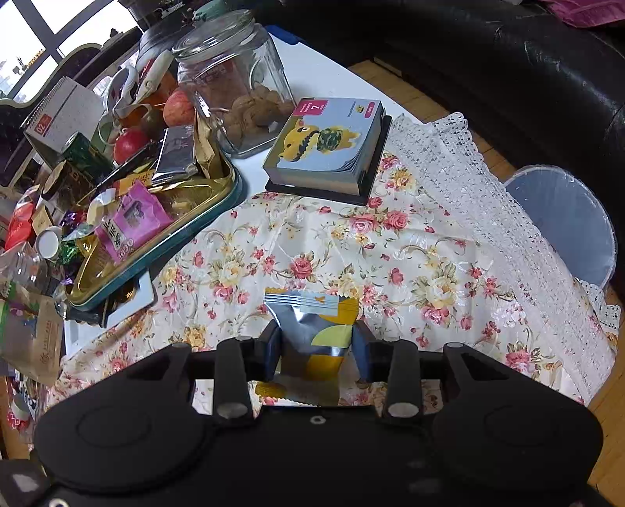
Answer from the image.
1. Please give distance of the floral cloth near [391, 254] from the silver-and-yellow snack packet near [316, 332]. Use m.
0.159
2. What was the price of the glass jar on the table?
The price of the jar cannot be determined from the photo.
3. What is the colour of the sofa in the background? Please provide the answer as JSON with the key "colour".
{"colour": "black"}
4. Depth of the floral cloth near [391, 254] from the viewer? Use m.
0.272
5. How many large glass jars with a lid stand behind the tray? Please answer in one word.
One
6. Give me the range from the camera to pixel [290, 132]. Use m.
0.324
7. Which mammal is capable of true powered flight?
The bat
